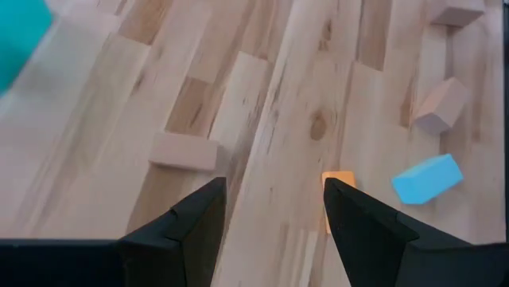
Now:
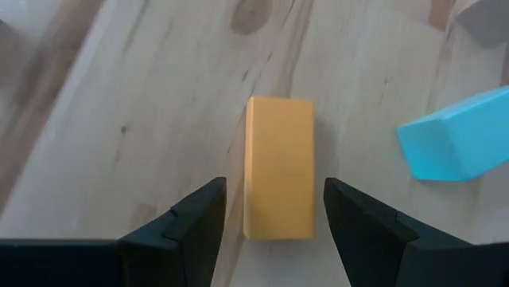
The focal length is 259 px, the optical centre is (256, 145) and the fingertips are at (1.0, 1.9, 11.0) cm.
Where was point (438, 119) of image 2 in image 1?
[411, 172]
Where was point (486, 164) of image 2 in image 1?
[434, 193]
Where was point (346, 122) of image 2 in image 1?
[367, 179]
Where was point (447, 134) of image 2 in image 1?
[414, 182]
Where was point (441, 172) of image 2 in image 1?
[414, 199]
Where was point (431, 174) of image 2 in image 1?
[410, 201]
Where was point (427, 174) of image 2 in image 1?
[408, 201]
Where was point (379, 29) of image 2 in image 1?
[376, 130]
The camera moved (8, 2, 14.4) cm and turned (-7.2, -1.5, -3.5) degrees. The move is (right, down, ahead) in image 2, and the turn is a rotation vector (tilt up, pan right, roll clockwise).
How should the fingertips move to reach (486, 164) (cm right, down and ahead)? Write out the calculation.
Same point in image 1: (434, 193)
Lens distortion: too large to triangulate
Depth: about 11.0 cm
Right of the camera = (x - centre x) * depth / focal length = (486 - 256) * 11.0 / 259 = 9.8 cm
Down from the camera = (y - centre y) * depth / focal length = (164 - 145) * 11.0 / 259 = 0.8 cm
From the fingertips = (right, down, depth) - fingertips = (9.8, 0.8, 11.0) - (1.0, 1.9, 11.0) = (8.8, -1.1, 0.0) cm
Is that point where the fingertips would close? no
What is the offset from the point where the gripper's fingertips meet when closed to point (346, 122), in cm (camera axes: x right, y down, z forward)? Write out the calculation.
Same point in image 1: (367, 179)
Lens distortion: small
Without the rotation = (367, 179) rotated by (7.2, 1.5, 3.5) degrees = (373, 153)
Disparity in y = 153 - 122 = 31 px
Pixels from centre = 153 - 145 = 8 px
Depth = (focal length * move down - pixels from centre * move ahead) / disparity = (259 * 2 - 8 * 14.4) / 31 = (518 - 115.2) / 31 = 402.8 / 31 = 13.0 cm
Right of the camera = (x - centre x) * depth / focal length = (346 - 256) * 13.0 / 259 = 4.5 cm
Down from the camera = (y - centre y) * depth / focal length = (122 - 145) * 13.0 / 259 = -1.2 cm
From the fingertips = (right, down, depth) - fingertips = (4.5, -1.2, 13.0) - (1.0, 1.9, 11.0) = (3.5, -3.1, 2.0) cm
Is that point where the fingertips would close? no
